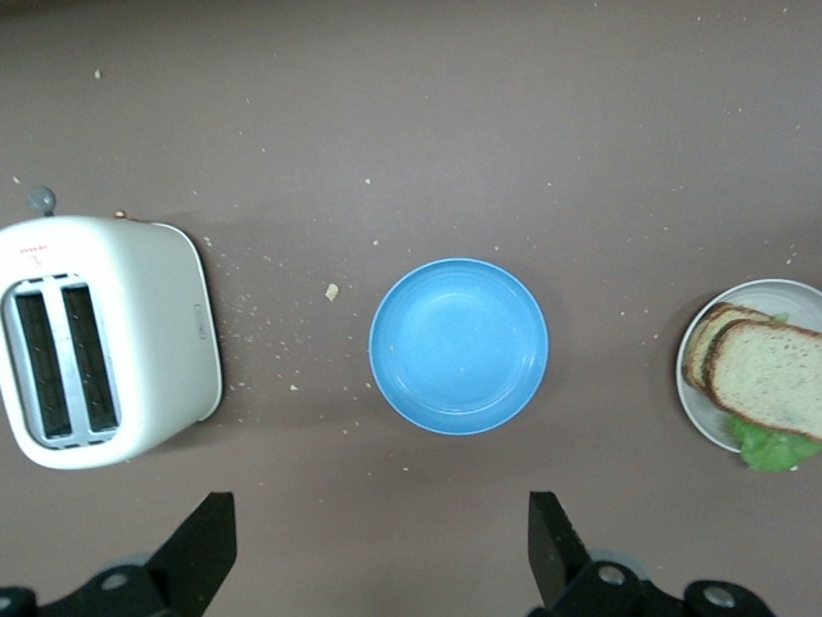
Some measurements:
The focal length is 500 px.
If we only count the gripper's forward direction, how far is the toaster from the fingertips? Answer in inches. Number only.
10.2

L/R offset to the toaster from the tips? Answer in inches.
9.9 to the left

